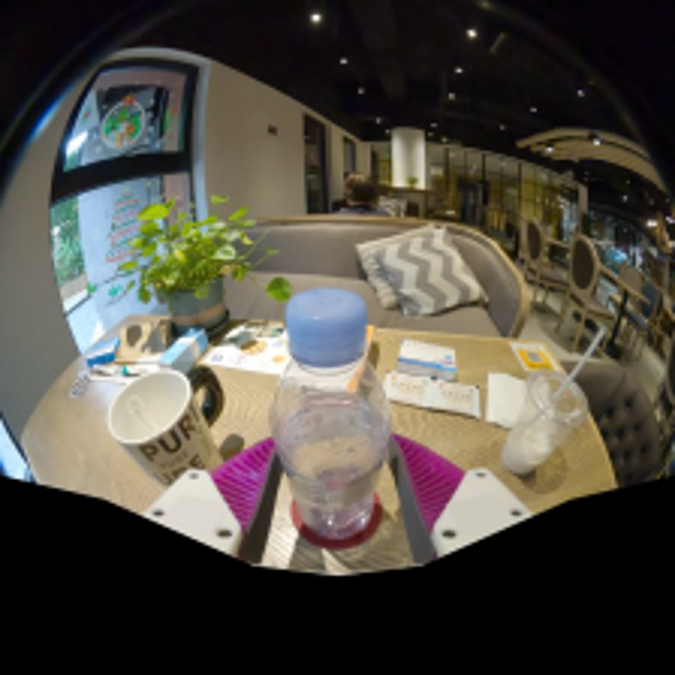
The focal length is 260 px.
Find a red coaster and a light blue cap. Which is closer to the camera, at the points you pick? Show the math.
Red coaster: at (339, 543), depth: about 18.5 cm
Light blue cap: at (326, 326), depth: about 8.3 cm
Compare the depths: 8.3 < 18.5
Answer: light blue cap
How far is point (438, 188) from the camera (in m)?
4.79
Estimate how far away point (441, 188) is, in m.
4.78
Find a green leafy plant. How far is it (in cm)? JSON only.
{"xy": [185, 254], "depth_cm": 39.6}
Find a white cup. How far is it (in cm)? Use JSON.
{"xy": [158, 417], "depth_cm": 20.3}
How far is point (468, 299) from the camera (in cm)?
103.5
